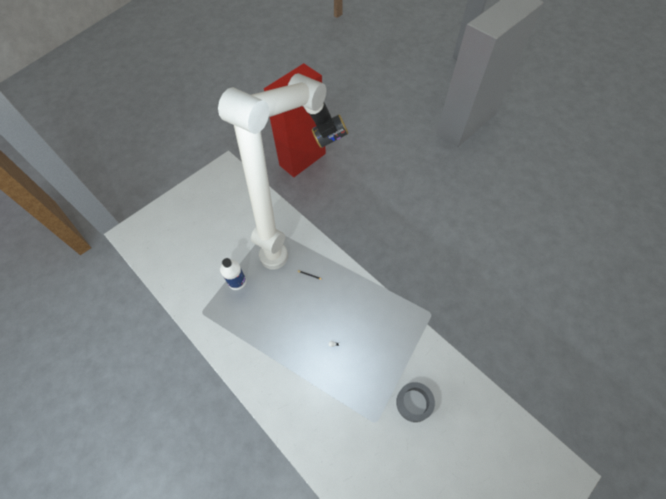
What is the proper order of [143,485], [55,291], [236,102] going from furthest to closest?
[55,291]
[143,485]
[236,102]

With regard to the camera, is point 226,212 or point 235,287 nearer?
point 235,287

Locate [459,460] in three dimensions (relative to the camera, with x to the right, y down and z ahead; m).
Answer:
(0.365, 0.607, 1.151)

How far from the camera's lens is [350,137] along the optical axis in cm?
270.2

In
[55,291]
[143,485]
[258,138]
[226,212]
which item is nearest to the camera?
[258,138]

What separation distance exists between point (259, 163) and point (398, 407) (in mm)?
817

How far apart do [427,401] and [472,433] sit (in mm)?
156

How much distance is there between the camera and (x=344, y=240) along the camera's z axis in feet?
7.58

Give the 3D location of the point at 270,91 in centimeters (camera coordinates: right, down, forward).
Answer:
(-15.4, -39.1, 99.0)

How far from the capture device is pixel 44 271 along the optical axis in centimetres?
225.2

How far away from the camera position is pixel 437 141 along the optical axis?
8.755 feet

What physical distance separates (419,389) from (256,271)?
684 millimetres

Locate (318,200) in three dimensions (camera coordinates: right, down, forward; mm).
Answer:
(-89, -304, 2455)

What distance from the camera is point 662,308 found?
2076mm

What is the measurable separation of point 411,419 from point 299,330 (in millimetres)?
447

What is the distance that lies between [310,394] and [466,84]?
1916 mm

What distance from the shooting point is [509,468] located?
1138 mm

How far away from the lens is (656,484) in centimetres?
170.0

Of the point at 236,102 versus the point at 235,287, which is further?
the point at 235,287

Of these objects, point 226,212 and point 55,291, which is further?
point 55,291

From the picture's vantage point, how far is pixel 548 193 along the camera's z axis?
8.026 ft

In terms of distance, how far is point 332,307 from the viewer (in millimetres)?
1383

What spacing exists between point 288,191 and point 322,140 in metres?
1.14
